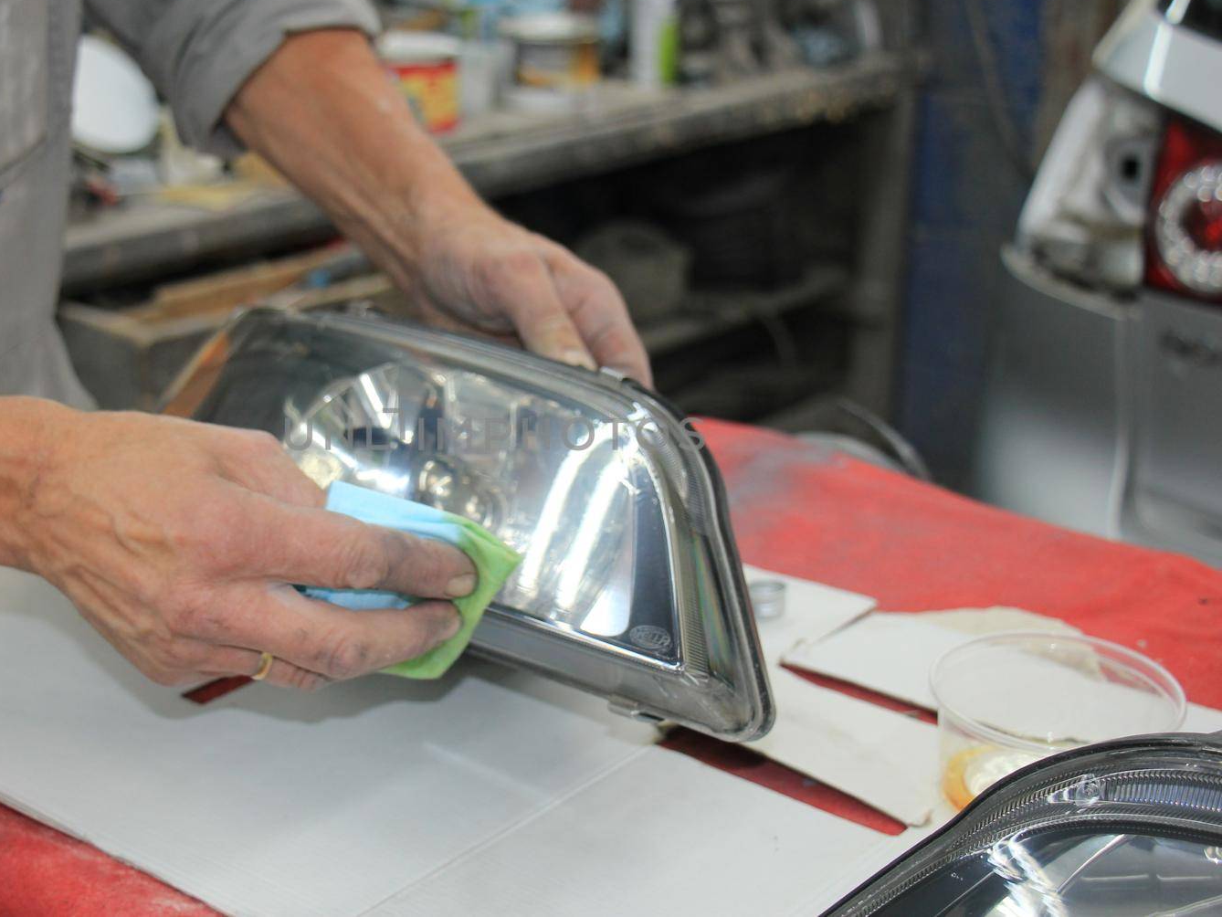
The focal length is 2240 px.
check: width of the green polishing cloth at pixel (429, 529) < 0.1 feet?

nope

